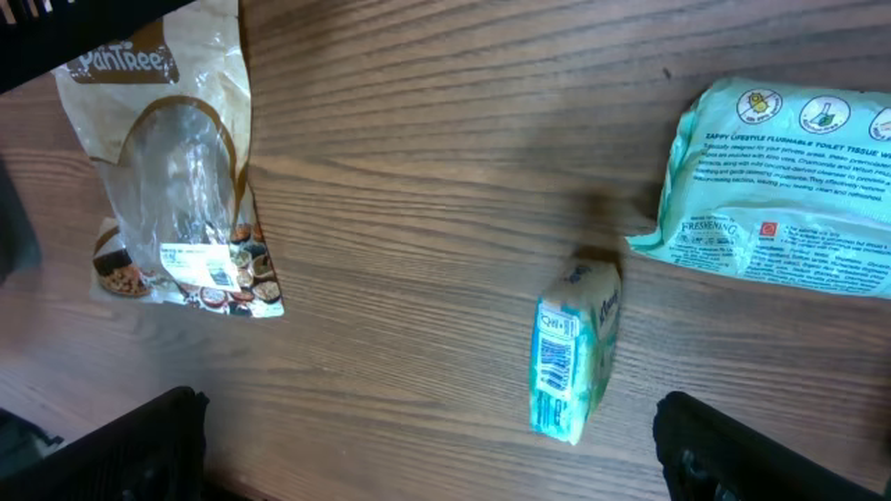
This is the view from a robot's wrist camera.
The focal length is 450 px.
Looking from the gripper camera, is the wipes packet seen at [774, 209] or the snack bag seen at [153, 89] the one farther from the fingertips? the snack bag
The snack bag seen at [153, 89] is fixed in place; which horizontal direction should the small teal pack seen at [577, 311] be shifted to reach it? left
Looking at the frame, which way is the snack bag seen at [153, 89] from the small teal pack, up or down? up
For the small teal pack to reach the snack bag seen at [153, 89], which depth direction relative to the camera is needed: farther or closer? farther
